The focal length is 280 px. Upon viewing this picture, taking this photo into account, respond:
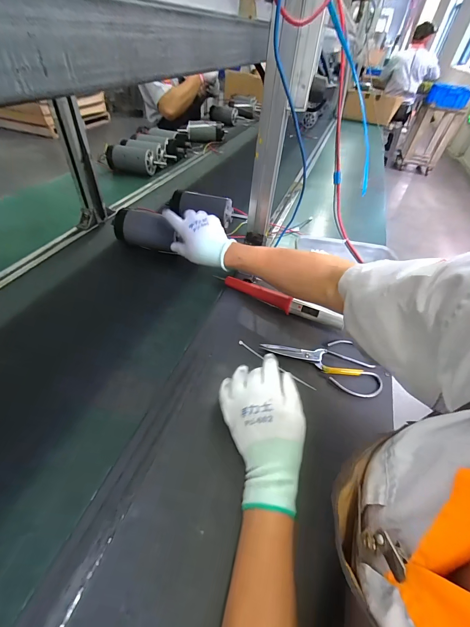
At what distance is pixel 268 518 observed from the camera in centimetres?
27.4

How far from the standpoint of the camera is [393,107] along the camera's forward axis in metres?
1.931

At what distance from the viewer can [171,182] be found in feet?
3.263

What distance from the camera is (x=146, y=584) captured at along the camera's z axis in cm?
27.3

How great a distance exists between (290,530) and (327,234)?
0.714 metres

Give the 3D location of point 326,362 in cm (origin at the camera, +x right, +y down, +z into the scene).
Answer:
(15.6, 8.4, 47.2)

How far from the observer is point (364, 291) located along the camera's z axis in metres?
0.314

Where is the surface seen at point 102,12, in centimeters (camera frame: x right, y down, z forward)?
(-7.2, -16.2, 15.0)

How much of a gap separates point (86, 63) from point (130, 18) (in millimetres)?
48

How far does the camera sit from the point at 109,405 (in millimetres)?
396

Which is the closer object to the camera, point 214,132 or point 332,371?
point 332,371

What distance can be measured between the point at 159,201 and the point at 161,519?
0.829 meters

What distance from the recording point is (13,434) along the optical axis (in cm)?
36.3

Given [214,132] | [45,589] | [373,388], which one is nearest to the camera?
[45,589]

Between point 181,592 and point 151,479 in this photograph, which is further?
point 151,479

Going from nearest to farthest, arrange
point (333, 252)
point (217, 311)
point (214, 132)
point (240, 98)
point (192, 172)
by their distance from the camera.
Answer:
point (217, 311) → point (333, 252) → point (192, 172) → point (214, 132) → point (240, 98)

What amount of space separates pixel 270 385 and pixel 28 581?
12.03 inches

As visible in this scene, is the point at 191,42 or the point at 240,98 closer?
the point at 191,42

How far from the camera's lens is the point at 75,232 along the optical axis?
2.290 ft

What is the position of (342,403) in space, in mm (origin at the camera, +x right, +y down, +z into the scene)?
(165, 138, 426)

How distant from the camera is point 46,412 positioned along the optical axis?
384mm

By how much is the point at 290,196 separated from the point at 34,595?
3.418 ft

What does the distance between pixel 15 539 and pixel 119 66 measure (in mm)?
436
